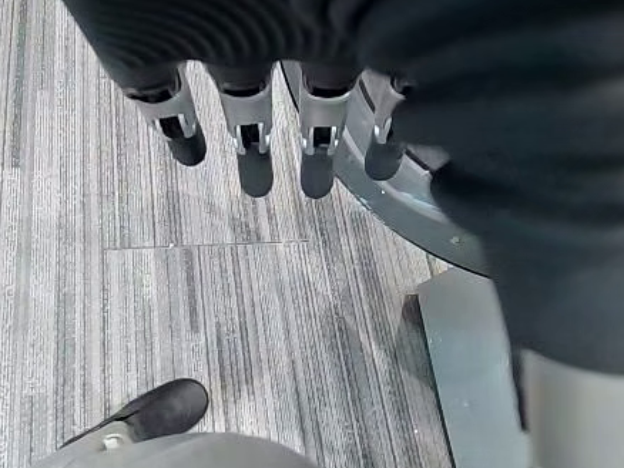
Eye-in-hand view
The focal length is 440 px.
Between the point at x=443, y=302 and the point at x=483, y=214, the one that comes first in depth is the point at x=483, y=214.
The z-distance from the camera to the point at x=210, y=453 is 19.7 cm.
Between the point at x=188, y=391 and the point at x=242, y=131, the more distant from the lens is the point at x=188, y=391.
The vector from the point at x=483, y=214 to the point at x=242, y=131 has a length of 10.9 cm.
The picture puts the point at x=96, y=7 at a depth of 7.1 cm.
